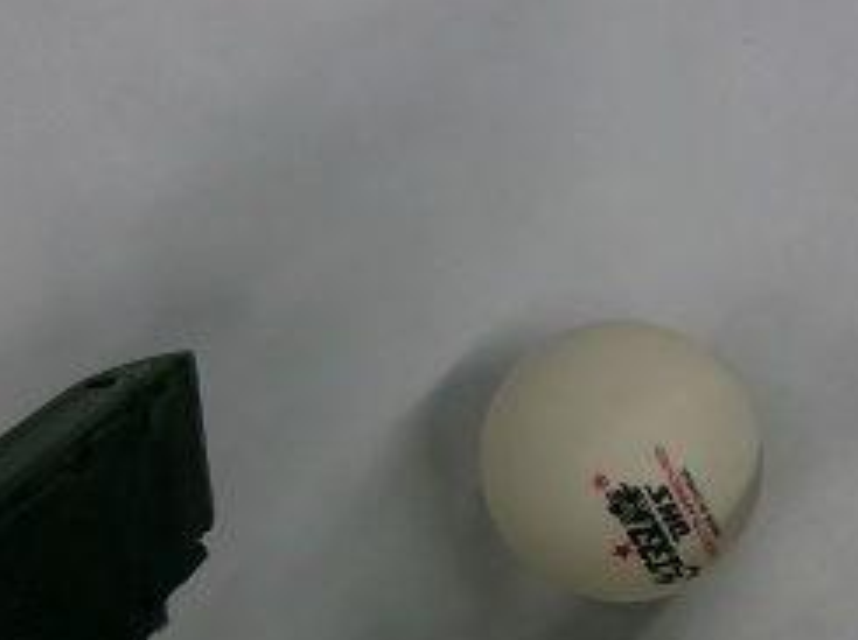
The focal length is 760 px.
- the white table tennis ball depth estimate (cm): 9
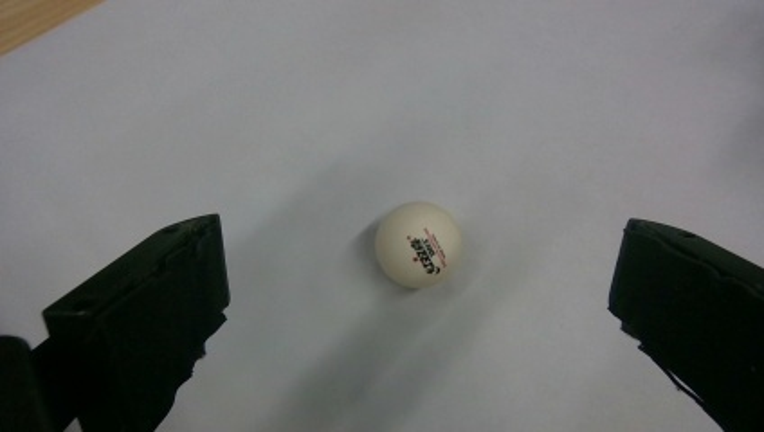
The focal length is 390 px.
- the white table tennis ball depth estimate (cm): 16
